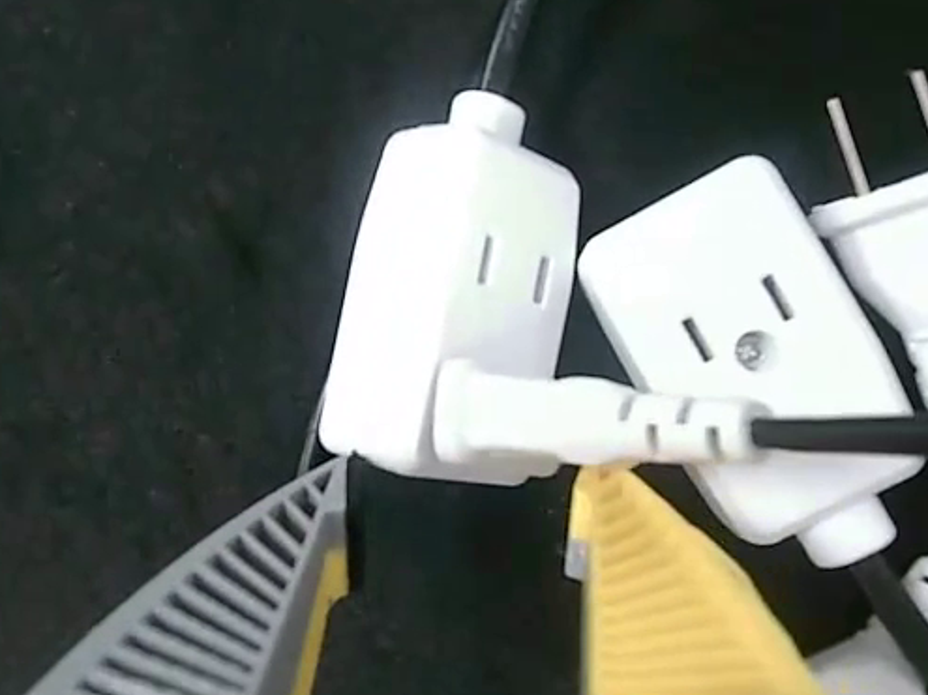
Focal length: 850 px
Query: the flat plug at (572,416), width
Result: 1.1 centimeters
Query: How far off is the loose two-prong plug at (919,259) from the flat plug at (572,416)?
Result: 6.1 centimeters
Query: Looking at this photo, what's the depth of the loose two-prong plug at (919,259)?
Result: 12.6 centimeters
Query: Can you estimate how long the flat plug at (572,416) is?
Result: 4.1 centimeters
